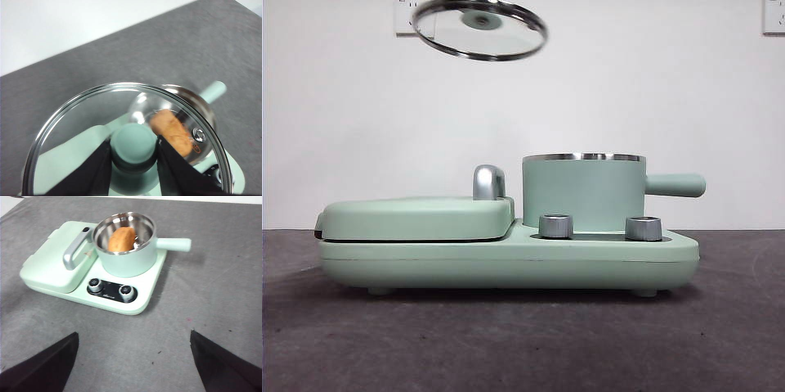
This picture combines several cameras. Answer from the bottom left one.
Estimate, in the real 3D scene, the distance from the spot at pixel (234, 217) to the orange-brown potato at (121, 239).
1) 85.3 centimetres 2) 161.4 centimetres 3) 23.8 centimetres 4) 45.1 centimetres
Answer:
4) 45.1 centimetres
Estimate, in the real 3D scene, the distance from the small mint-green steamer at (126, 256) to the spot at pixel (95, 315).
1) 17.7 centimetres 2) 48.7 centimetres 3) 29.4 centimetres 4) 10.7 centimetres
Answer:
1) 17.7 centimetres
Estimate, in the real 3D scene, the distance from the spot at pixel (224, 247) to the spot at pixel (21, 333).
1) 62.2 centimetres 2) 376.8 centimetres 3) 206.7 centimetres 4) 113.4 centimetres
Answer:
1) 62.2 centimetres
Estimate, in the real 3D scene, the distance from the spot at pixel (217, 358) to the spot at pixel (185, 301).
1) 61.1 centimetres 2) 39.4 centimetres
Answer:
2) 39.4 centimetres
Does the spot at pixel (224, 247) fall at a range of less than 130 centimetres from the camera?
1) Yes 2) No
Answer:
1) Yes
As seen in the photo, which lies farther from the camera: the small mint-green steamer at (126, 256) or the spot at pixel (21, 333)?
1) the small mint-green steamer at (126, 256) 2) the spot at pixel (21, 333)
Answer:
2) the spot at pixel (21, 333)
